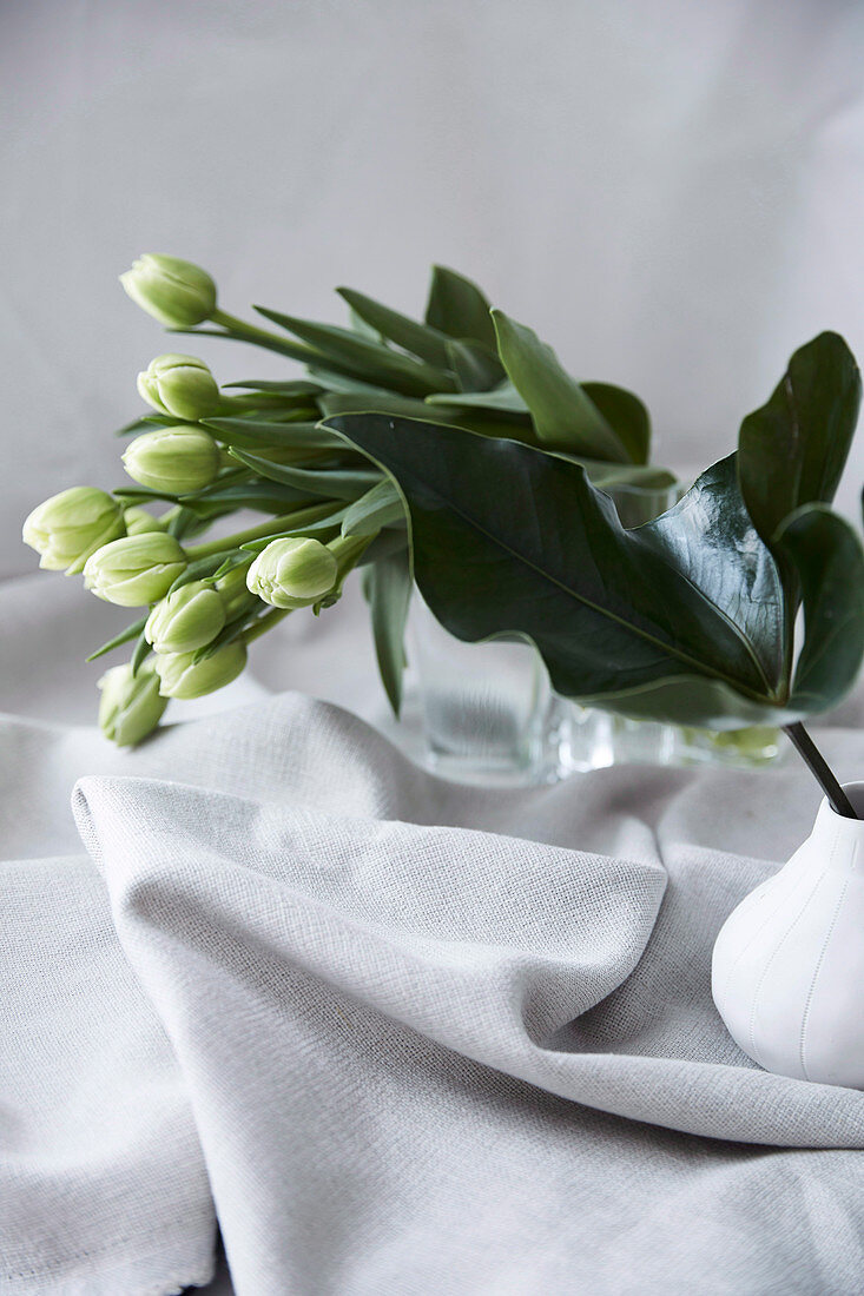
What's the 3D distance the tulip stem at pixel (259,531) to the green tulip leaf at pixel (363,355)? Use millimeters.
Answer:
Close to 110 millimeters.
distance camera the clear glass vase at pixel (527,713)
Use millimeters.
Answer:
Somewhere near 1041 millimeters.
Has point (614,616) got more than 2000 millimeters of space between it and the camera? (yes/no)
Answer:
no
